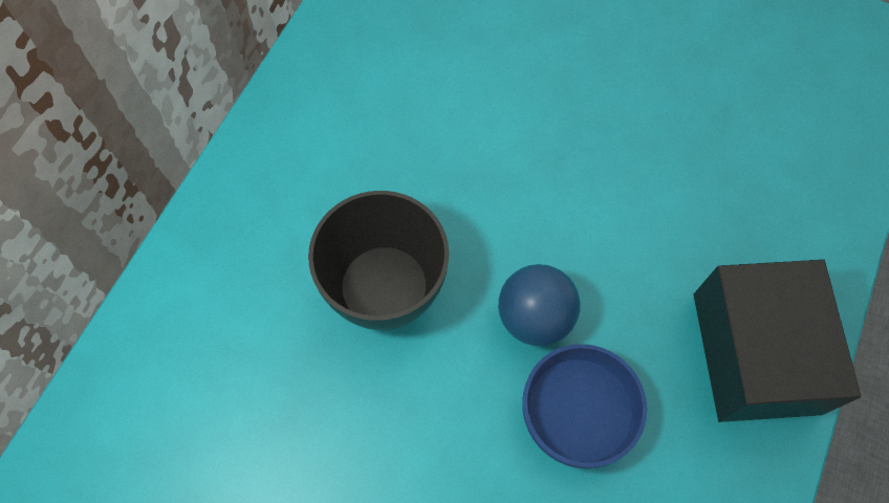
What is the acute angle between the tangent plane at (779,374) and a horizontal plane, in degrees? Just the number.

0

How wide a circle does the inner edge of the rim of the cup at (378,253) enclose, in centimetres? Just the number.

8.6

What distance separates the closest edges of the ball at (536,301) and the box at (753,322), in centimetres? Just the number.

9.0

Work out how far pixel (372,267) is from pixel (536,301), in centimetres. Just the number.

12.9

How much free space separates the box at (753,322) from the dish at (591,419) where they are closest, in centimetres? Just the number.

5.4

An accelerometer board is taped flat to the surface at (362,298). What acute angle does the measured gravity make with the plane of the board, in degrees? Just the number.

90

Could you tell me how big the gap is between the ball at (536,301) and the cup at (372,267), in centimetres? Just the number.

4.1

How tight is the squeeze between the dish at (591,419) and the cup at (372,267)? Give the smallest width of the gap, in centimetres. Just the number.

8.1

